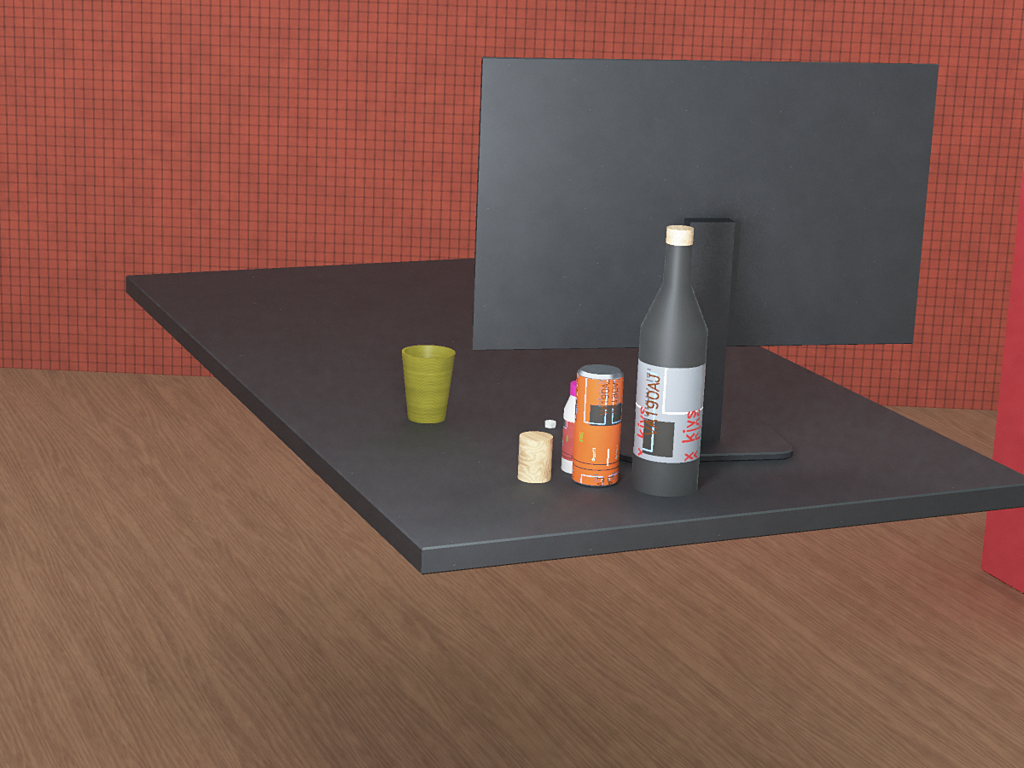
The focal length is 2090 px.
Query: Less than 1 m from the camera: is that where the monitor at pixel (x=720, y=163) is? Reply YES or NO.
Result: NO
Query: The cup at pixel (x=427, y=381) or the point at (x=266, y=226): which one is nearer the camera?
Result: The cup at pixel (x=427, y=381)
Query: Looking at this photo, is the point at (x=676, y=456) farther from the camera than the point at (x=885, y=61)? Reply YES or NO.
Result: NO
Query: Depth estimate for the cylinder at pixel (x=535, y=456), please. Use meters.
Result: 2.38 m
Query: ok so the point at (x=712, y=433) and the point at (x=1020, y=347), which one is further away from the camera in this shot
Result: The point at (x=1020, y=347)
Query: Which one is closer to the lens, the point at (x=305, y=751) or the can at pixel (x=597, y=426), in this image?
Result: The can at pixel (x=597, y=426)
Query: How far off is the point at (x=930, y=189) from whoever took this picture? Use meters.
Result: 5.27 m
